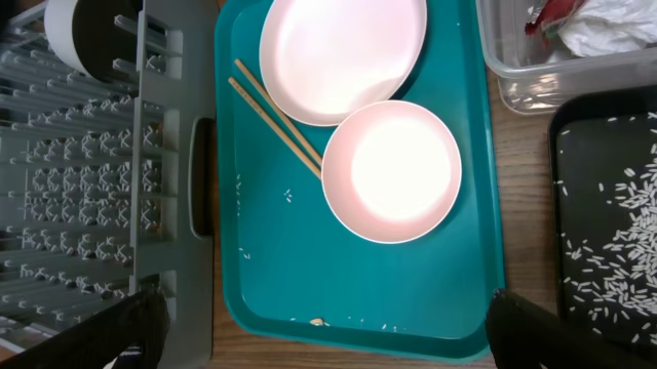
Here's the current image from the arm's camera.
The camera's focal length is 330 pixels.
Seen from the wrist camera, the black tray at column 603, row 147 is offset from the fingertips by 0.21 meters right.
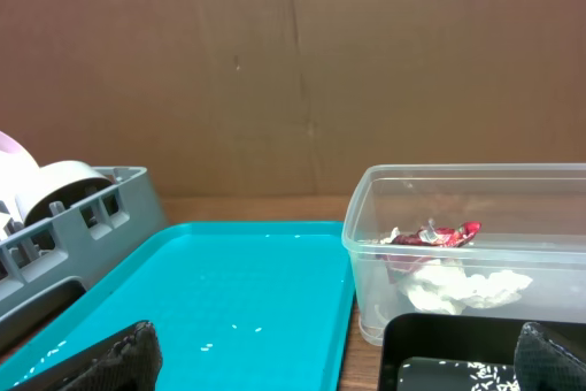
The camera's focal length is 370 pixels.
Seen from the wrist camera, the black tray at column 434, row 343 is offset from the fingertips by 0.08 meters right.
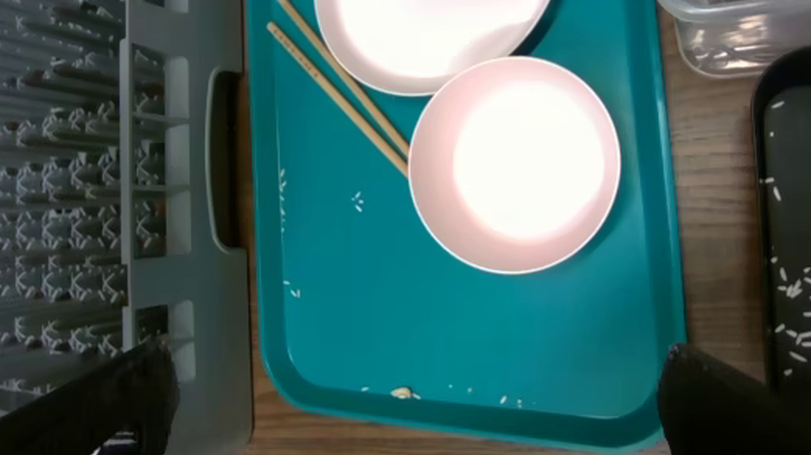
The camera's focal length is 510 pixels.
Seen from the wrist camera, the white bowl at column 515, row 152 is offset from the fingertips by 0.06 meters right.
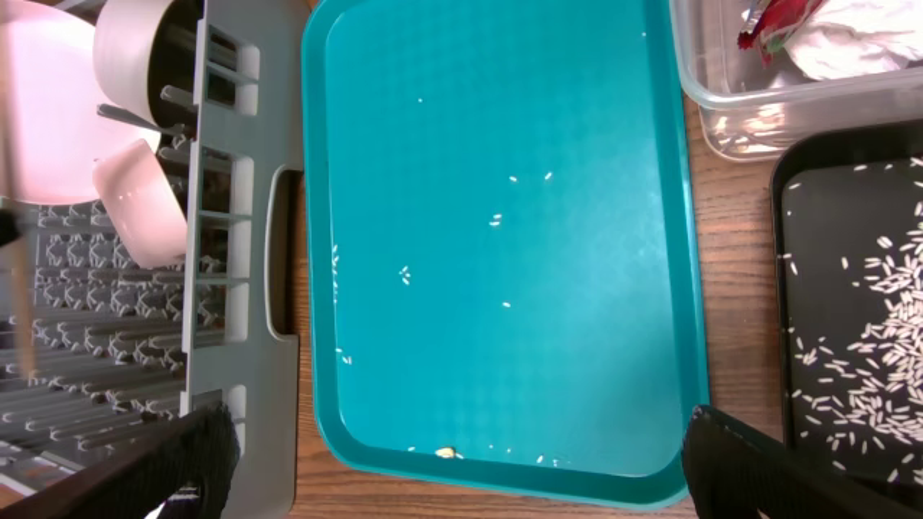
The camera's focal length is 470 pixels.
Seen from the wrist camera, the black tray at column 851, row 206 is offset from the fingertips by 0.21 meters right.
